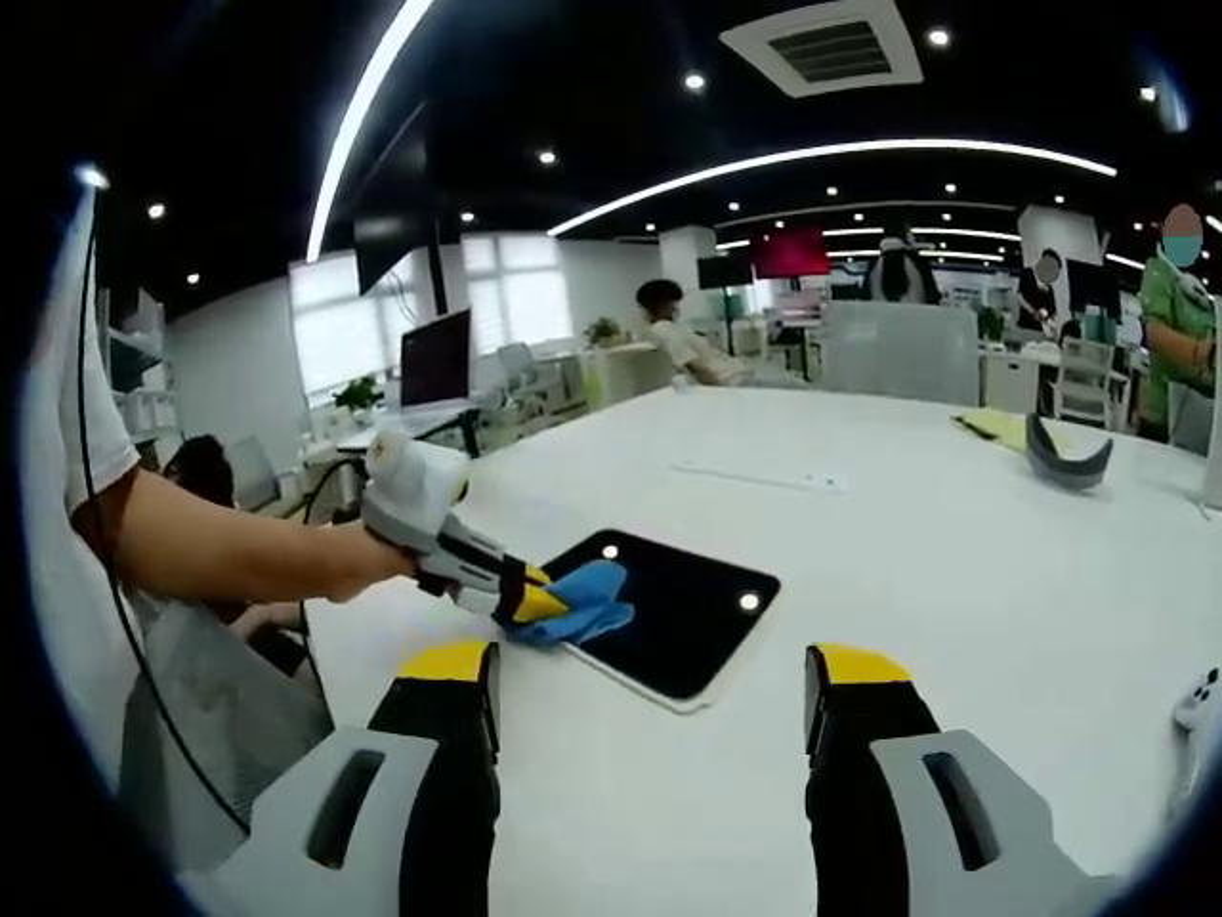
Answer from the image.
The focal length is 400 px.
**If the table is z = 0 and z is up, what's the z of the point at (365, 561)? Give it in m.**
0.116 m

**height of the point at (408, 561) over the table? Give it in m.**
0.105 m

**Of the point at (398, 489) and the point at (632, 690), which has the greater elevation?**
The point at (398, 489)

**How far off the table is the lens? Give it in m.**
0.229 m

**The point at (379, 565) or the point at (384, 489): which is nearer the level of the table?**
The point at (379, 565)

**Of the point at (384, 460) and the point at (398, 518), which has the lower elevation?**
The point at (398, 518)

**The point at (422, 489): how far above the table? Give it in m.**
0.153 m

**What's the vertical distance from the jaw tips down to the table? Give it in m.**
0.132 m

